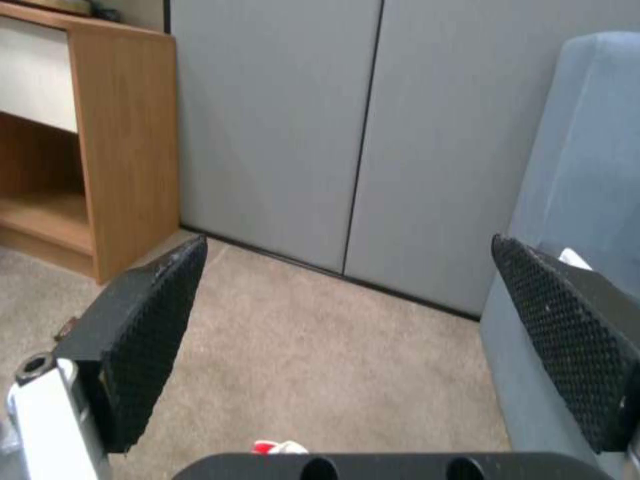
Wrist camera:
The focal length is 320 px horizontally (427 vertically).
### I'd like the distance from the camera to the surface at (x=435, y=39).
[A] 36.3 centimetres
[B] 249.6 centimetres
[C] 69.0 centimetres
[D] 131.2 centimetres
[C] 69.0 centimetres

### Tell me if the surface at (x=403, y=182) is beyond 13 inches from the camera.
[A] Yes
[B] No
[A] Yes

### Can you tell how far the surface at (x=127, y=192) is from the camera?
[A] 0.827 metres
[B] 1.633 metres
[A] 0.827 metres

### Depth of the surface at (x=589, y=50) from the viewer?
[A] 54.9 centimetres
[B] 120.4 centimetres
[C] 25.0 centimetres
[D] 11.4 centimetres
[A] 54.9 centimetres

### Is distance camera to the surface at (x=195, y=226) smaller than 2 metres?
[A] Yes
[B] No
[A] Yes

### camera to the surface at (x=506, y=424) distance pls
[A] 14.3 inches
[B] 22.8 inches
[B] 22.8 inches

